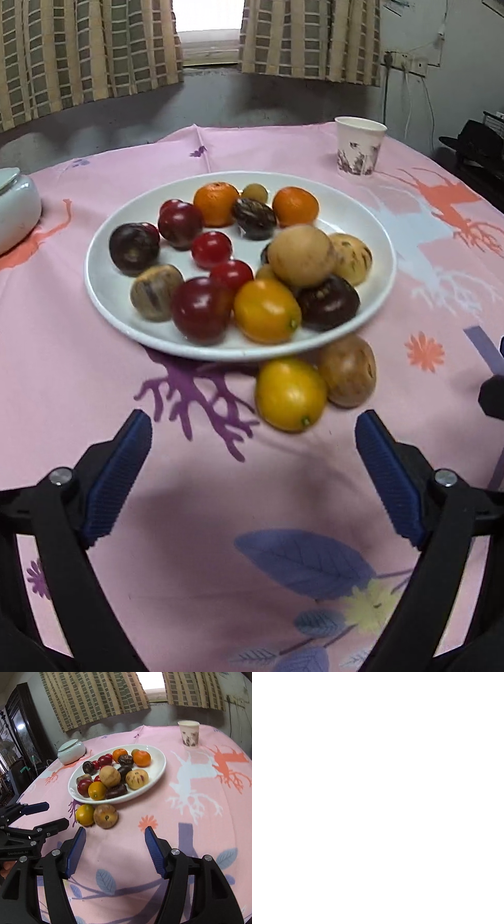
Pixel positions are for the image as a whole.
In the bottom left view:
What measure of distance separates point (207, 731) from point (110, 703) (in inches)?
27.56

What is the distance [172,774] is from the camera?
0.26 m

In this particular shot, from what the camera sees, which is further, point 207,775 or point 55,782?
point 55,782

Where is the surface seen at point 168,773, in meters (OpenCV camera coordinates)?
(0.101, -0.056, 0.262)

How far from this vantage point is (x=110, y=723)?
3.103 feet

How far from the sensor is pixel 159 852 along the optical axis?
0.08m

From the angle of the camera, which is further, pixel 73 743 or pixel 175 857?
pixel 73 743

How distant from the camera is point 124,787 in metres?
0.22

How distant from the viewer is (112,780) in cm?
21.2

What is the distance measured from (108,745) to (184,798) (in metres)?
0.40

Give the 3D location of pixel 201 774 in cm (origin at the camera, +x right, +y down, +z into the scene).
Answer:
(17.1, -5.1, 22.6)

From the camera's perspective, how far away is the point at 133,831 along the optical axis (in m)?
0.19

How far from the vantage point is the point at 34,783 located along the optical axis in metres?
0.44

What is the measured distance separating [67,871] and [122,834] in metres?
0.13

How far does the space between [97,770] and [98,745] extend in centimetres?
24.5

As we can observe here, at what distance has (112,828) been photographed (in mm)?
201

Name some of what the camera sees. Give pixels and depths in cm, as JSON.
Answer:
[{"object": "paper cup", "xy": [189, 733], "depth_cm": 28.0}, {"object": "white lidded jar", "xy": [71, 751], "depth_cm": 44.8}, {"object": "brown fruit", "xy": [105, 816], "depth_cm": 19.1}, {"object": "yellow fruit", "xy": [85, 814], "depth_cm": 19.7}, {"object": "white plate", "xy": [157, 762], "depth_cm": 28.3}]

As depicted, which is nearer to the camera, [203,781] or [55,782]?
[203,781]
